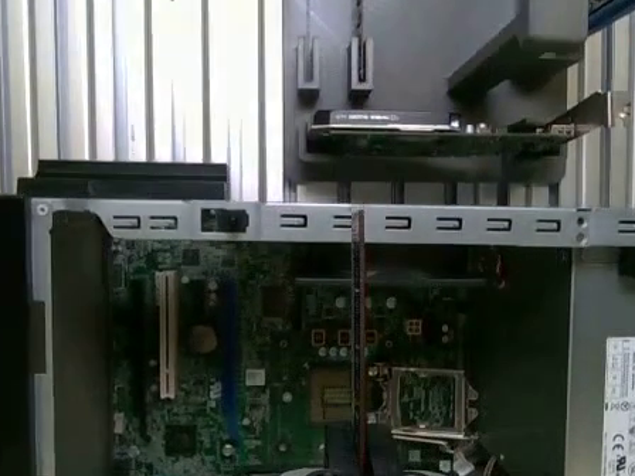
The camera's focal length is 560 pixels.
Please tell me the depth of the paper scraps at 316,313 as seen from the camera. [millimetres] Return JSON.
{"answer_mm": null}

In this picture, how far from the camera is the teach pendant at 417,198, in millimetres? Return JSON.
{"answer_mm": null}

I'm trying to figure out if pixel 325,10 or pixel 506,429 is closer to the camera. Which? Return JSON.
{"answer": "pixel 506,429"}

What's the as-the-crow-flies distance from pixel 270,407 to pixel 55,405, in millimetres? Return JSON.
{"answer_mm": 178}

